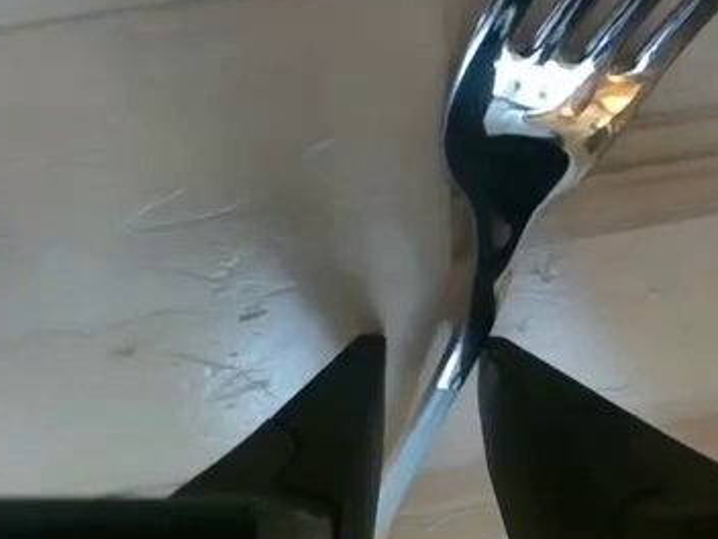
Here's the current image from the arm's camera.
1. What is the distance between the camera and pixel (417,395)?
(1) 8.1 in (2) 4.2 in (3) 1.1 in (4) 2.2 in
(2)
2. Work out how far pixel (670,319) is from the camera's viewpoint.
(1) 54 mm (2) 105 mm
(2)
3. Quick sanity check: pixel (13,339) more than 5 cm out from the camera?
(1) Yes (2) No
(1)
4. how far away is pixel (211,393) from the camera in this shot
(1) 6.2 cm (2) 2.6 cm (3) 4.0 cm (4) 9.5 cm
(4)
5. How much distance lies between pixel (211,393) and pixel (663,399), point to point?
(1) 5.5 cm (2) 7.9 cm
(2)
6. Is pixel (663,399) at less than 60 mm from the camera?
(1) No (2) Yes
(1)
